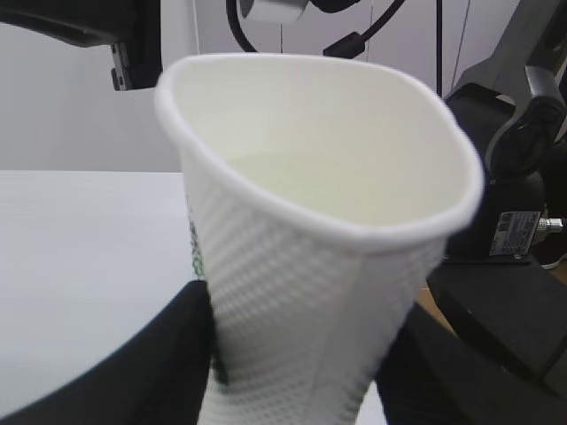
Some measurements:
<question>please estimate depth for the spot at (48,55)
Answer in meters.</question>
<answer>roughly 0.856 m</answer>
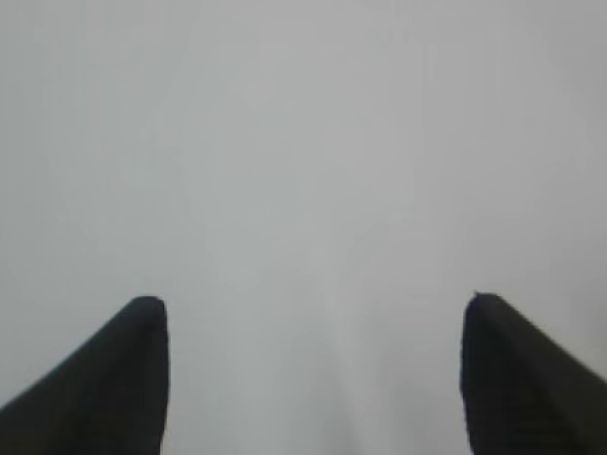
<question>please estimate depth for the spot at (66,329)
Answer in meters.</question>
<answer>roughly 0.239 m</answer>
